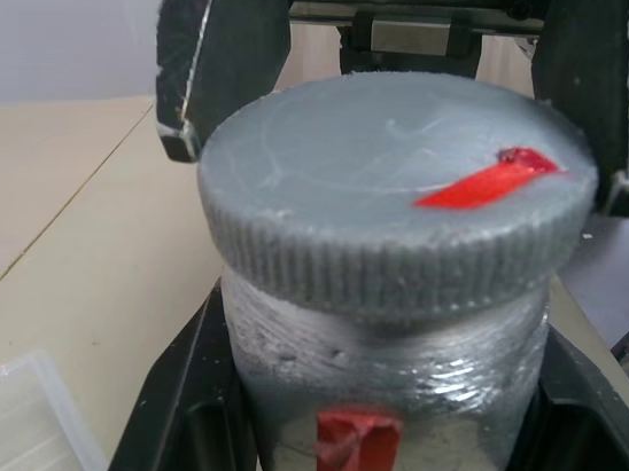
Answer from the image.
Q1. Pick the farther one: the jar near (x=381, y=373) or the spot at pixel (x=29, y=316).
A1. The spot at pixel (x=29, y=316)

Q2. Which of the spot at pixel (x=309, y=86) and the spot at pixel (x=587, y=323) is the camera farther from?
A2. The spot at pixel (x=587, y=323)

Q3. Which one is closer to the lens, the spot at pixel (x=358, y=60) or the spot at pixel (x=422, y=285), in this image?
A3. The spot at pixel (x=422, y=285)

